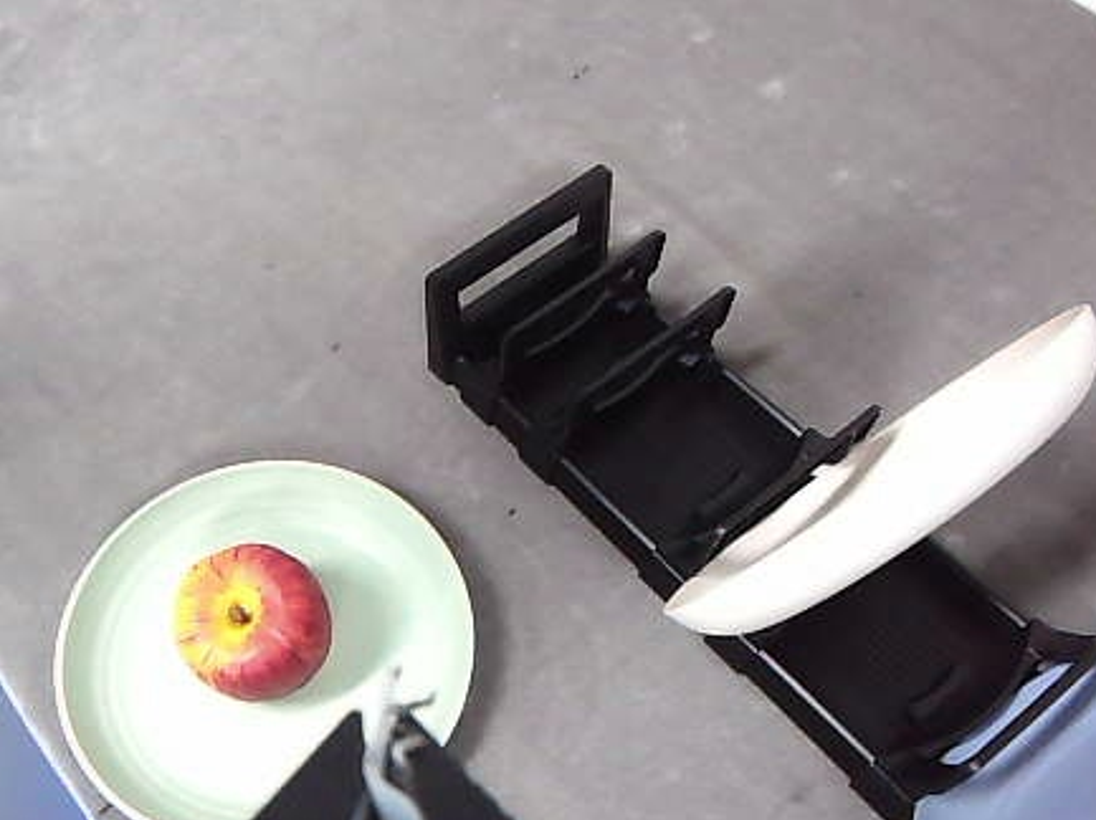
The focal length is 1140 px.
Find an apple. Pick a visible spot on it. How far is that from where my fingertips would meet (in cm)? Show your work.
Where the fingertips would meet: at (381, 740), depth ≈ 13.4 cm
Apple: at (251, 611), depth ≈ 50.5 cm
Forward = object depth - fingertip depth = 50.5 - 13.4 = 37.1 cm
Right of the fingertips ≈ -5.8 cm
Down from the fingertips ≈ 1.4 cm
Straight-line distance = sqrt(forward^2 + right^2 + down^2) = sqrt(37.1^2 + (-5.8)^2 + 1.4^2) = 37.6 cm
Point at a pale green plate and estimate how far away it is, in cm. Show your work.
Location: (191, 757)
Opposite edges: (64, 731), (447, 547)
Size in pixels = sqrt((447 - 64)^2 + (731 - 547)^2) = 425 px
Physical size ≈ 20.1 cm
Distance = focal length * physical size / size in pixels = 1140 * 20.1 / 425 = 53.9 cm
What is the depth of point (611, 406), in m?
0.597
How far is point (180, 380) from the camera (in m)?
0.643
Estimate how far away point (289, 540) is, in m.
0.588
